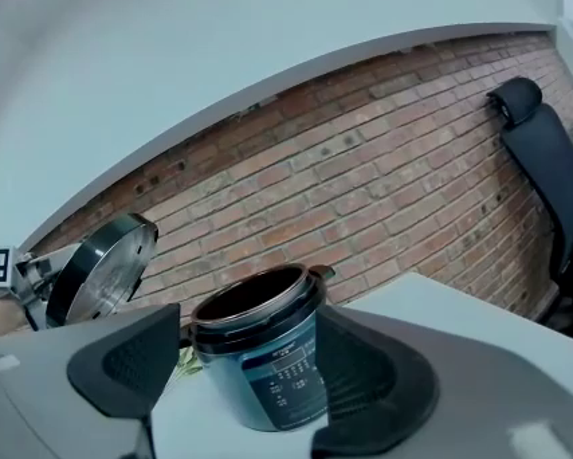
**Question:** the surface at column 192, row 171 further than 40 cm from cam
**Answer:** Yes

